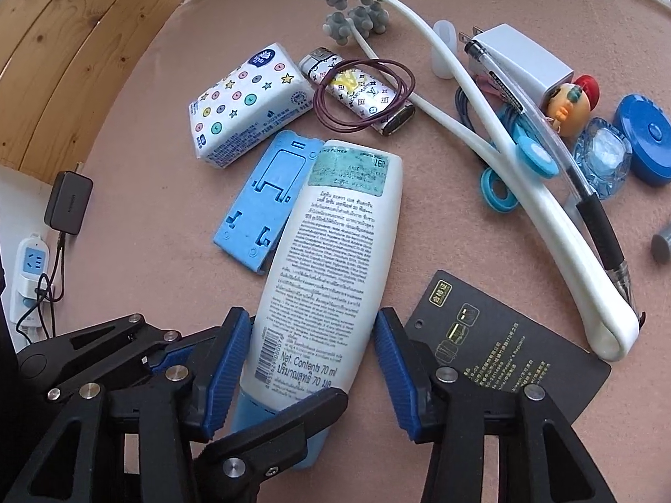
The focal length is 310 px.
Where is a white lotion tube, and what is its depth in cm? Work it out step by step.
Location: (334, 239)
Endpoints: (266, 278), (377, 312)
Size in the image = sqrt((377 - 266)^2 + (312 - 278)^2) = 116 px
True size: about 4.4 cm
Depth = focal length * true size / size in the image = 310 * 4.4 / 116 = 11.8 cm
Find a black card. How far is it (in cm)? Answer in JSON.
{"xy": [503, 353], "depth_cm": 9.9}
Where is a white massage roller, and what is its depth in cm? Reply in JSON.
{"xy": [548, 209], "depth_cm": 8.8}
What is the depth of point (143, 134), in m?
0.25
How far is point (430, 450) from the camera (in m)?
0.10
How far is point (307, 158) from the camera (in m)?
0.15
